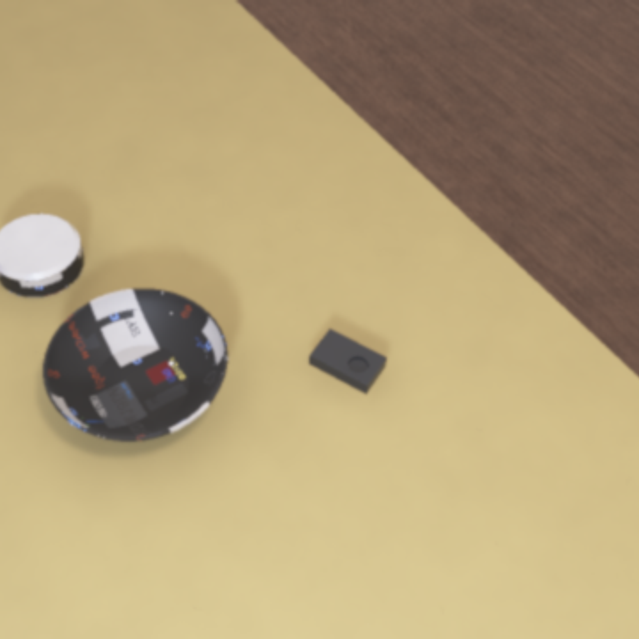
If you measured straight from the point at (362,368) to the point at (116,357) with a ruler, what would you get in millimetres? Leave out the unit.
225

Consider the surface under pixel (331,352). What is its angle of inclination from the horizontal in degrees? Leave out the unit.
1

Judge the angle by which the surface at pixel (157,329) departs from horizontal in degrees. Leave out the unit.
40

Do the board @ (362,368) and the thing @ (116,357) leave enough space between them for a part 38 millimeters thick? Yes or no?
Yes

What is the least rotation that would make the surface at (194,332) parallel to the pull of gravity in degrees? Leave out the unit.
43

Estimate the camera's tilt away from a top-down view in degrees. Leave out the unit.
37

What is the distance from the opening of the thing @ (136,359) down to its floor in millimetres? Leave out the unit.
38

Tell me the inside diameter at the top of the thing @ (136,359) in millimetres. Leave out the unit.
153

